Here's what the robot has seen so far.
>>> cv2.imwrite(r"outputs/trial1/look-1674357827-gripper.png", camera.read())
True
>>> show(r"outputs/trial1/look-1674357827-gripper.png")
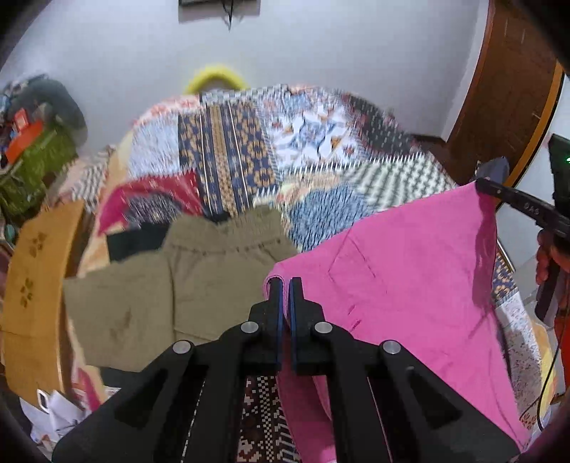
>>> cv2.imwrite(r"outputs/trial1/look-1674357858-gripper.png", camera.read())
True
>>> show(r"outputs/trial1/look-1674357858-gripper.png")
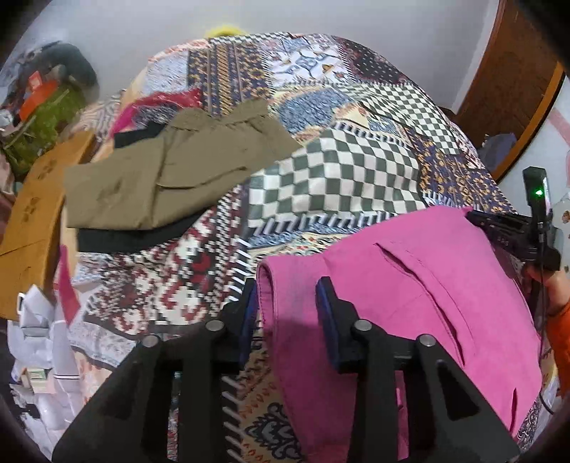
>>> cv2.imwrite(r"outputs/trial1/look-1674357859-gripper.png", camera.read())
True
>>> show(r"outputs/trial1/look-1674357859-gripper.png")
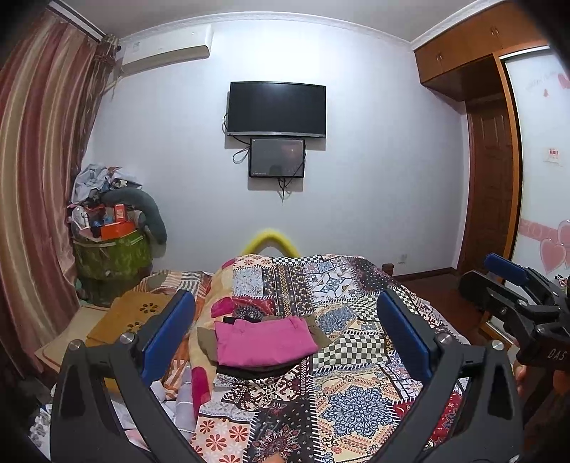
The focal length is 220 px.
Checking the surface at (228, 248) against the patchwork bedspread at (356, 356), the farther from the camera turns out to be the surface at (228, 248).
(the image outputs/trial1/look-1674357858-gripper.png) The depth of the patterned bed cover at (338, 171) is 190 mm.
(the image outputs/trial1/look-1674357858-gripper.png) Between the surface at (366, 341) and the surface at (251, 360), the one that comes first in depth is the surface at (366, 341).
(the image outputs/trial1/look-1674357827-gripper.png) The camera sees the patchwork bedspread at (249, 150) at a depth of 422 mm.
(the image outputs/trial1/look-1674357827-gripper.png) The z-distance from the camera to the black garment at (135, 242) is 282 mm.
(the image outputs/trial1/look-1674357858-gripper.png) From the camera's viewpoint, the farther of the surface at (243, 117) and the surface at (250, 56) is the surface at (250, 56).
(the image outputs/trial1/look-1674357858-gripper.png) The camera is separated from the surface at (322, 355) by 90 mm.
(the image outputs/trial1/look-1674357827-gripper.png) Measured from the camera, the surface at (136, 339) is 196 mm away.
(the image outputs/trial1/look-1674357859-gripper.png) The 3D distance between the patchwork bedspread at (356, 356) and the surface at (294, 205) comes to 1318 mm.
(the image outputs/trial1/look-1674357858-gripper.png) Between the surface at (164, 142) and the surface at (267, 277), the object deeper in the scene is the surface at (164, 142).
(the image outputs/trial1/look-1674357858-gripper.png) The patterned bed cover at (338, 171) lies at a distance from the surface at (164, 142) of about 250 mm.
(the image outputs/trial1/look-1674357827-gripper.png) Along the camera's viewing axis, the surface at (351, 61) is 1034 mm out.
